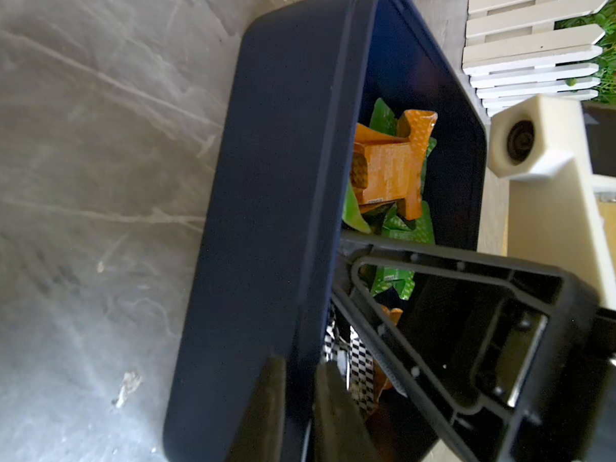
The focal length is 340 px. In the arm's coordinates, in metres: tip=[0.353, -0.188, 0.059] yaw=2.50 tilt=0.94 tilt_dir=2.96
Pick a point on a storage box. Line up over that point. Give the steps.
Storage box: at (279, 154)
Spot straight below the gripper: (238, 348)
Gap right in the picture ≈ 0.017 m
Gap up in the picture ≈ 0.058 m
Picture right, in the arm's axes = (cos(yaw), sin(yaw)) = (cos(2.50), sin(2.50)) = (-0.801, 0.598)
Picture up, in the arm's axes = (-sin(yaw), cos(yaw)) = (-0.598, -0.801)
Move = gap right × picture right + gap up × picture up = 0.017 × (-0.801, 0.598) + 0.058 × (-0.598, -0.801) = (-0.048, -0.036) m
New position = tip + move = (0.353, -0.188) + (-0.048, -0.036) = (0.305, -0.224) m
Distance to move = √((-0.048)² + (-0.036)²) = 0.060 m
Lined up before moving (within 0.02 m)? 0.060 ≥ 0.02, so no
